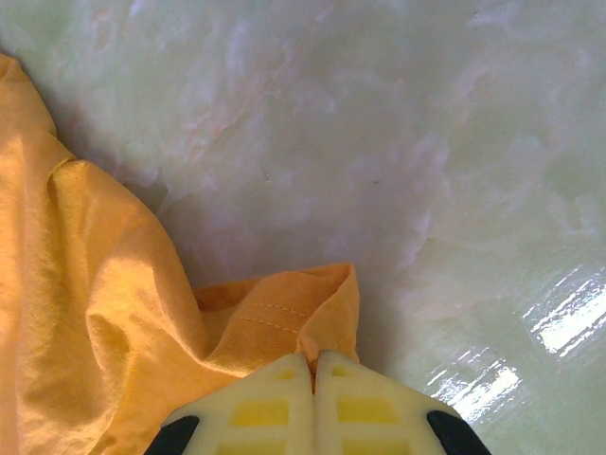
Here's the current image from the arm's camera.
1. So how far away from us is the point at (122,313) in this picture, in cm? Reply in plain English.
The point at (122,313) is at a depth of 16.1 cm.
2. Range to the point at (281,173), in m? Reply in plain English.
The range from the camera to the point at (281,173) is 0.151 m.
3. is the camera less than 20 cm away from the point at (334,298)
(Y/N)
Y
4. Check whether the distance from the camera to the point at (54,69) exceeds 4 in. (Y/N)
Y
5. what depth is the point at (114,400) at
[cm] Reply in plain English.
The point at (114,400) appears at a camera distance of 17.5 cm.
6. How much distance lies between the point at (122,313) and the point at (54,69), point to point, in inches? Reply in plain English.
A string stretched from the point at (122,313) to the point at (54,69) would measure 5.0 in.
